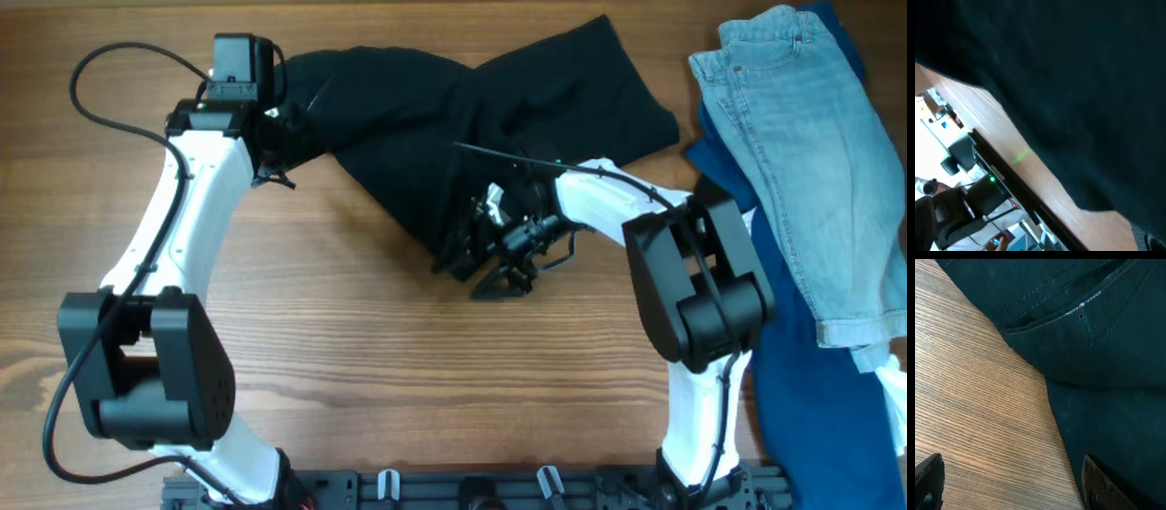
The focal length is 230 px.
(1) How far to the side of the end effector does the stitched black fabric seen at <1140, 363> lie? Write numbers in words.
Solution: ninety-one millimetres to the right
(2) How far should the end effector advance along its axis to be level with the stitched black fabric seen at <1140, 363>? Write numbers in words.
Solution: eighty-one millimetres
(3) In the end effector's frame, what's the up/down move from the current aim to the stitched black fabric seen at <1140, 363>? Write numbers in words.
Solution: fifteen millimetres up
